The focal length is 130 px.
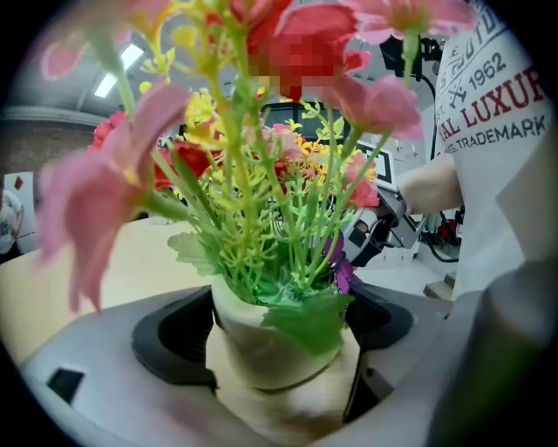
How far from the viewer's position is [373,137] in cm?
121.6

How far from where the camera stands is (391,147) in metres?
1.207
